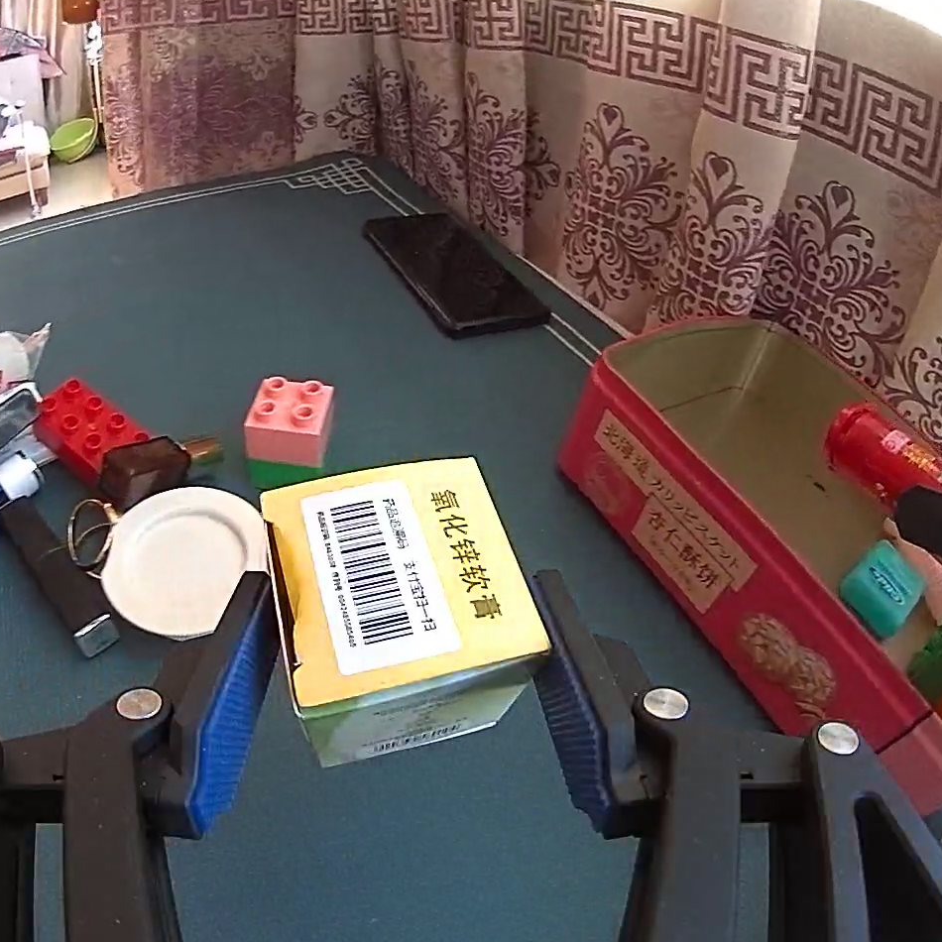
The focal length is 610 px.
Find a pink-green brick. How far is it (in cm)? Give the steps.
Position in the image: (290, 426)
Endpoints: (242, 430), (329, 440)
Span in pixels = √((329 - 242)² + (440 - 430)²) = 88 px
Actual span ≈ 3.6 cm
Distance = focal length · actual span / span in pixels = 610 · 3.6 / 88 = 25.0 cm
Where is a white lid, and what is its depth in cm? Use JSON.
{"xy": [182, 561], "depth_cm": 21.5}
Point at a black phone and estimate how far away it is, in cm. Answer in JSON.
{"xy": [456, 274], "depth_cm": 41.5}
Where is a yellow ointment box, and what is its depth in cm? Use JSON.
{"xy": [400, 596], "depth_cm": 9.9}
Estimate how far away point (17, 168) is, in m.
2.527
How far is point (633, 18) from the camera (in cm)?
28.0
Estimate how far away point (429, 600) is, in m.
0.099
